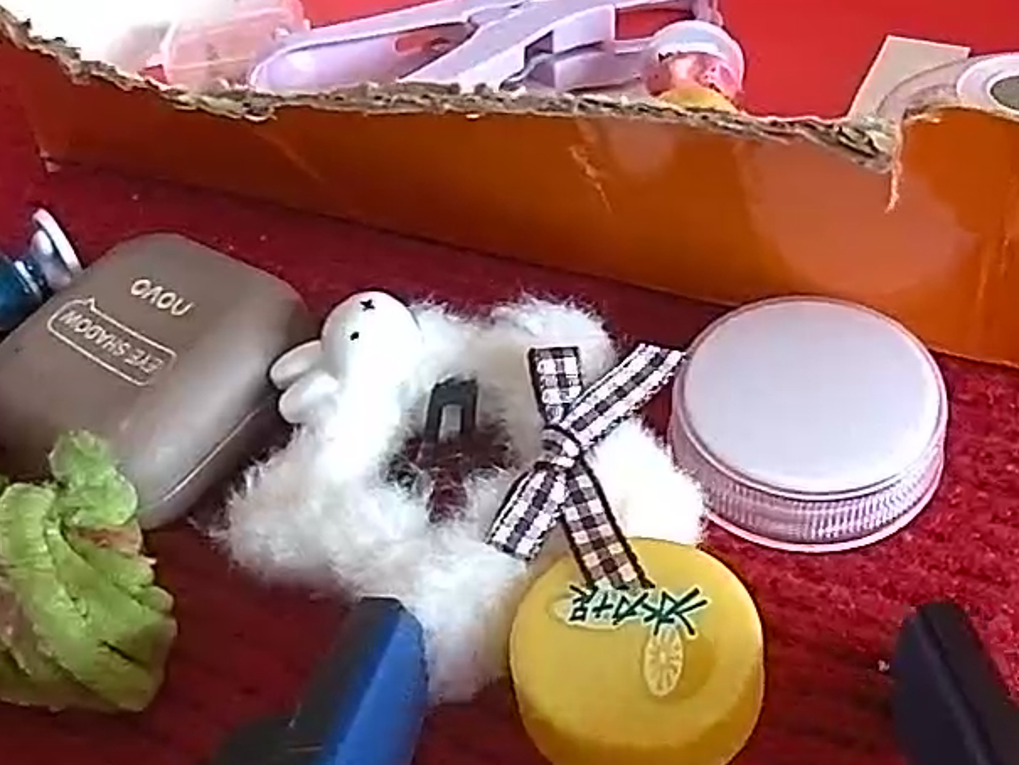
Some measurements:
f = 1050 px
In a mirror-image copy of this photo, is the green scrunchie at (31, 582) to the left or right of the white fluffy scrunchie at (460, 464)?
Right
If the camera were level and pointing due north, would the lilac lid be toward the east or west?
East
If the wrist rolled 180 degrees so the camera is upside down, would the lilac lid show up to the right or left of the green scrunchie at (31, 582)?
Left
